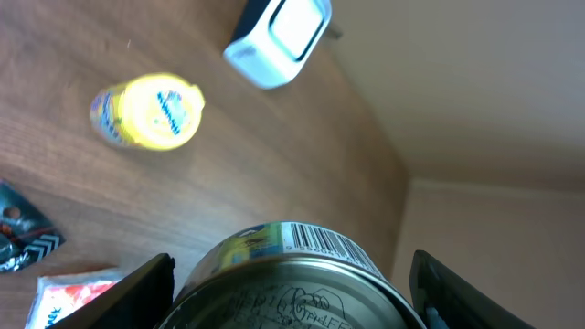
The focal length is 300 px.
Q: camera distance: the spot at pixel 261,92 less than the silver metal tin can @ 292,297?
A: Nope
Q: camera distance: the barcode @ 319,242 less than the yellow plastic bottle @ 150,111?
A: Yep
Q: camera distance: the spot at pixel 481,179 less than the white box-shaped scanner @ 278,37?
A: Nope
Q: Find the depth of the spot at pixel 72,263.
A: Around 26.0 centimeters
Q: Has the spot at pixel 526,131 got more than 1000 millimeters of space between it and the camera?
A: Nope
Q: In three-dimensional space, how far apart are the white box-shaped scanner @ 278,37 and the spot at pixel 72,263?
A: Around 31.5 centimeters
